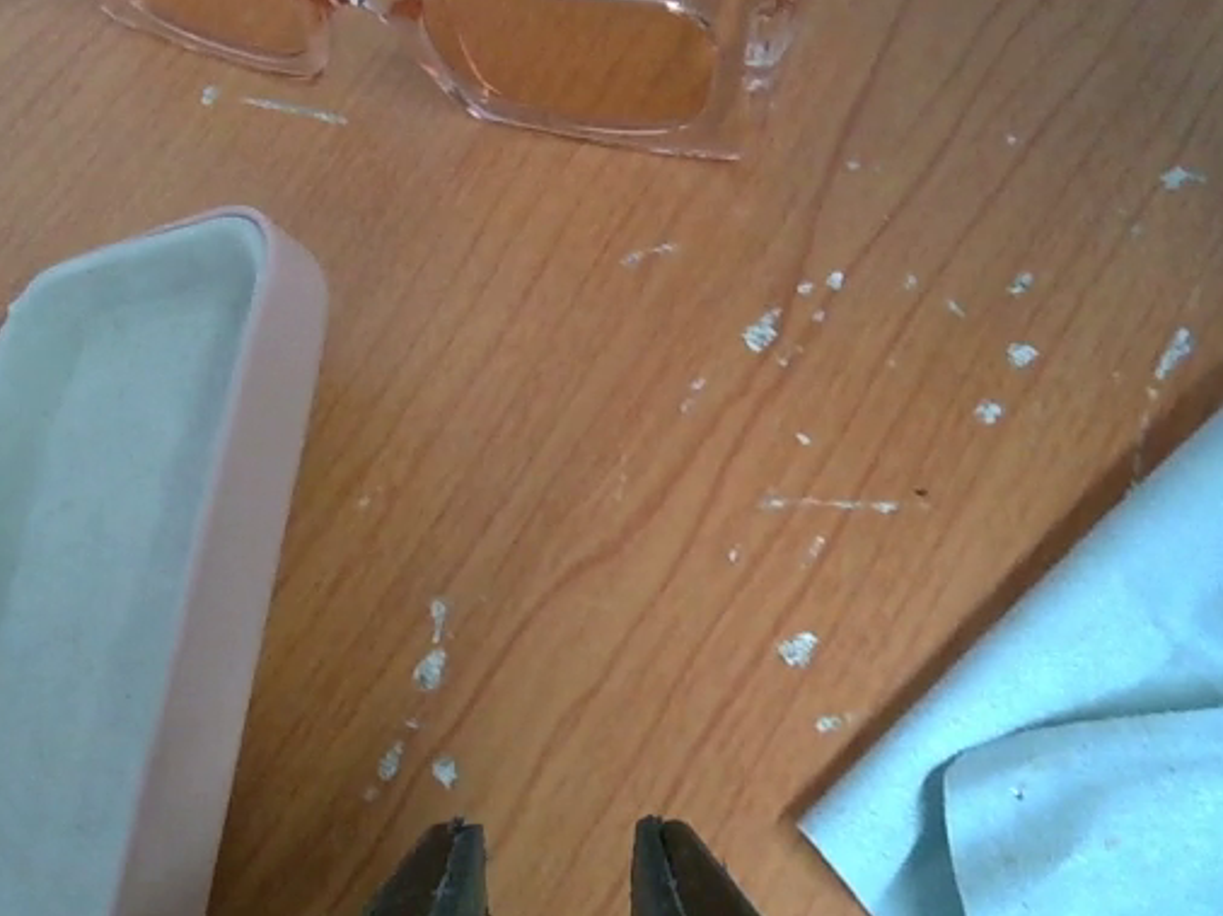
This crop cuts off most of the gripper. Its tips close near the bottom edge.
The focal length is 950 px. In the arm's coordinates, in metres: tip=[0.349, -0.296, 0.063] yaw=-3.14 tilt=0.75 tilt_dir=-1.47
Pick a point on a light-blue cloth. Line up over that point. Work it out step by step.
Light-blue cloth: at (1079, 835)
Where the gripper would land: (587, 870)
Gap right in the image ~ 0.068 m
Gap up in the image ~ 0.005 m
Image right, in the arm's axes = (cos(yaw), sin(yaw)) = (cos(-3.14), sin(-3.14)) = (-1.000, -0.002)
Image up, in the arm's axes = (-sin(yaw), cos(yaw)) = (0.002, -1.000)
Move = gap right * image right + gap up * image up = 0.068 * (-1.000, -0.002) + 0.005 * (0.002, -1.000) = (-0.068, -0.005) m
Goal = tip + move = (0.349, -0.296) + (-0.068, -0.005) = (0.281, -0.301) m
Length of the move = sqrt((-0.068)**2 + (-0.005)**2) = 0.068 m
Lined up to begin with (within 0.02 m)? 0.068 >= 0.02, so no
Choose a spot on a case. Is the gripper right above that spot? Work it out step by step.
Case: at (32, 520)
Where the gripper would land: (587, 870)
Gap right in the image ~ -0.094 m
Gap up in the image ~ 0.056 m
Image right, in the arm's axes = (cos(yaw), sin(yaw)) = (cos(-3.14), sin(-3.14)) = (-1.000, -0.002)
Image up, in the arm's axes = (-sin(yaw), cos(yaw)) = (0.002, -1.000)
Move = gap right * image right + gap up * image up = -0.094 * (-1.000, -0.002) + 0.056 * (0.002, -1.000) = (0.094, -0.056) m
Goal = tip + move = (0.349, -0.296) + (0.094, -0.056) = (0.443, -0.352) m
Length of the move = sqrt(0.094**2 + (-0.056)**2) = 0.109 m
Lined up (within 0.02 m)? 0.109 >= 0.02, so no
